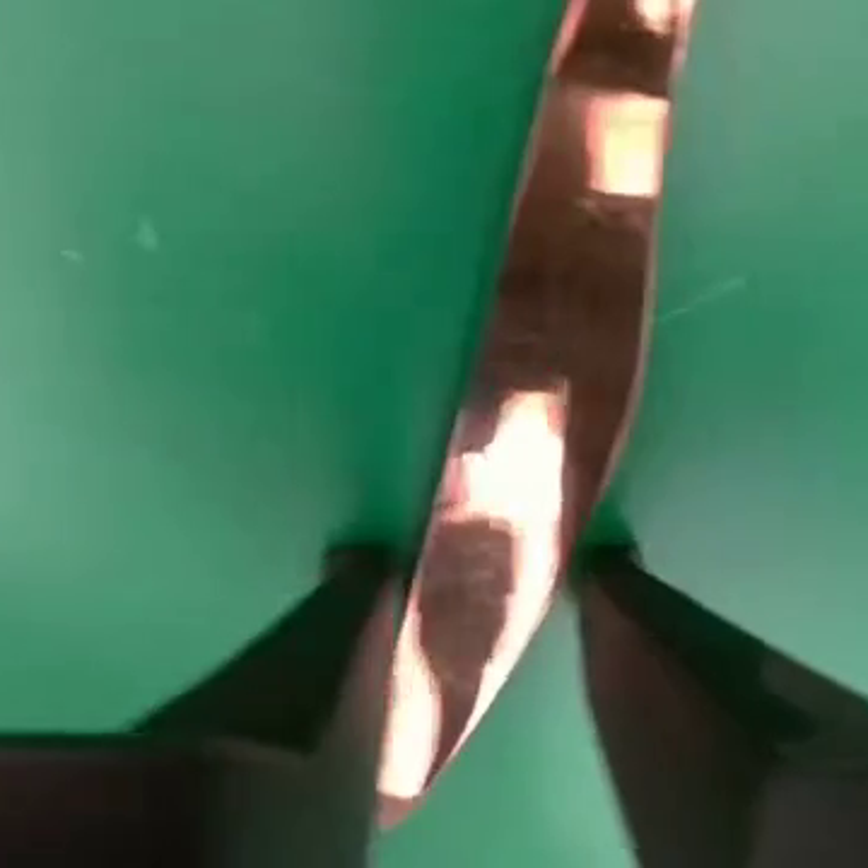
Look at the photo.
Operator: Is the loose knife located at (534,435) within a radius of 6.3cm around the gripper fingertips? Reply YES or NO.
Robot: YES
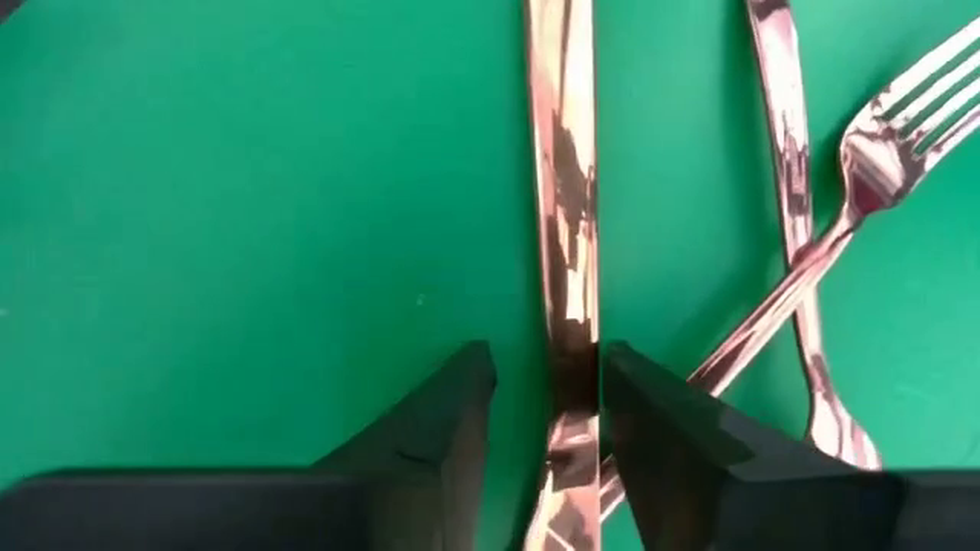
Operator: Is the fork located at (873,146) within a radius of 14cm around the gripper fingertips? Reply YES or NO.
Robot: YES
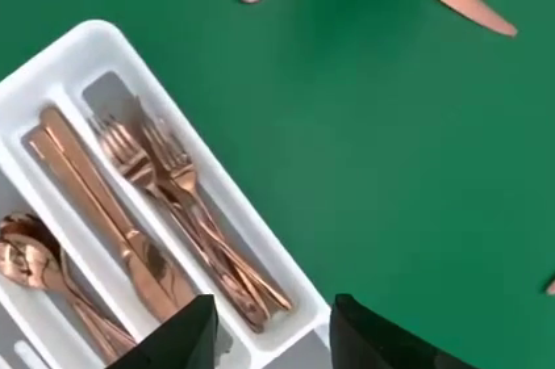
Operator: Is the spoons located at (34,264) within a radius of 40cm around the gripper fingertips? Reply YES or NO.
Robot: YES
